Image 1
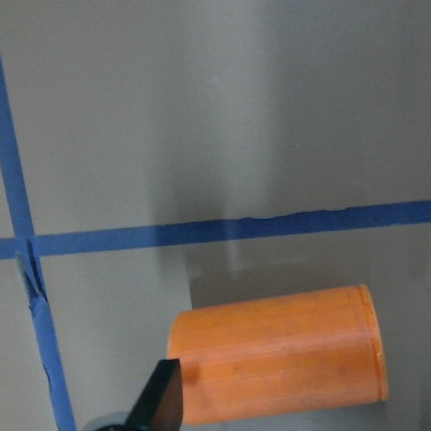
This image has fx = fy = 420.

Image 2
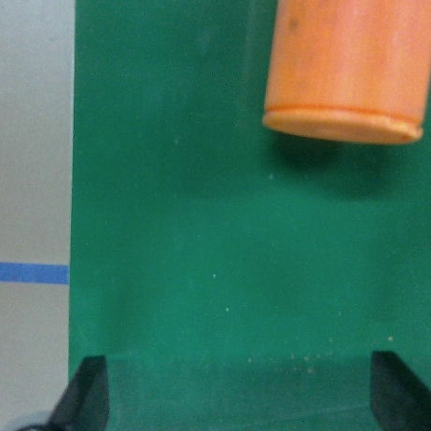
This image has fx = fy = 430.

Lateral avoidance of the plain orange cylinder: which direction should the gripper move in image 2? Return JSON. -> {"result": "left"}
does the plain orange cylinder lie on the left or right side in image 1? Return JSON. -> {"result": "right"}
